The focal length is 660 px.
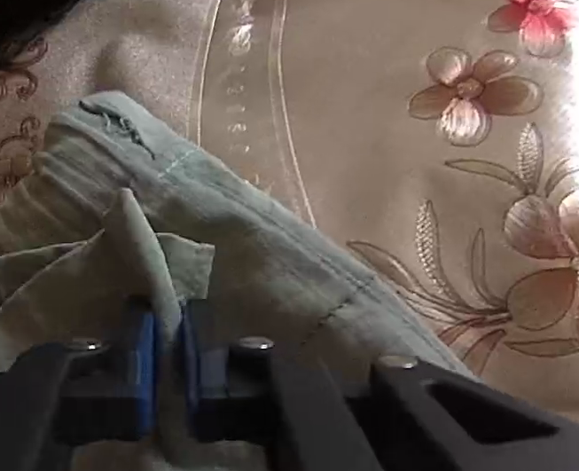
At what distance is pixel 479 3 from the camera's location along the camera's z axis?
0.732 feet

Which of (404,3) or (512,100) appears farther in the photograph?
(404,3)

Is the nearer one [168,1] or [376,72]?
[376,72]

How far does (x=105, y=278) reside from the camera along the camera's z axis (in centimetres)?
15.2

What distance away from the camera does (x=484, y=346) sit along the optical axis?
0.167m

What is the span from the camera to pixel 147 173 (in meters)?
0.172

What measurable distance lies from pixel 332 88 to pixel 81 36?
4.50 inches

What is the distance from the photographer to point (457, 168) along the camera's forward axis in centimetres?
19.1

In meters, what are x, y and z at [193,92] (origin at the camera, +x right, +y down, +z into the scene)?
(-0.034, -0.052, 0.234)

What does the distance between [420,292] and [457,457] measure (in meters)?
0.110

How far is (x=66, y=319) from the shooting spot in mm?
152

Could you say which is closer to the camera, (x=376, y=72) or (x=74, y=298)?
(x=74, y=298)

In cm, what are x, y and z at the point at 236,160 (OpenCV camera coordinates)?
(-1.7, -2.4, 21.5)

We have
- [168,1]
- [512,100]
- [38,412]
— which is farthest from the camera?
[168,1]

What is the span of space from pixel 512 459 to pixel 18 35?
0.278 metres

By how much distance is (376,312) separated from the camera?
0.161 metres

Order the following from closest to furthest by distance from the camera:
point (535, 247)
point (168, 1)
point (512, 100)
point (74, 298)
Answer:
point (74, 298)
point (535, 247)
point (512, 100)
point (168, 1)

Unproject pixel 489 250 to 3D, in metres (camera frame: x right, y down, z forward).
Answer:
(0.056, 0.005, 0.177)

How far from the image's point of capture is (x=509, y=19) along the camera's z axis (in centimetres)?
21.6

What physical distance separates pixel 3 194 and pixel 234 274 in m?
0.122

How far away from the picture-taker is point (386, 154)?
0.201 m

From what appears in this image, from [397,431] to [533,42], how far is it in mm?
173

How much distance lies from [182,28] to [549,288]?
0.171 metres
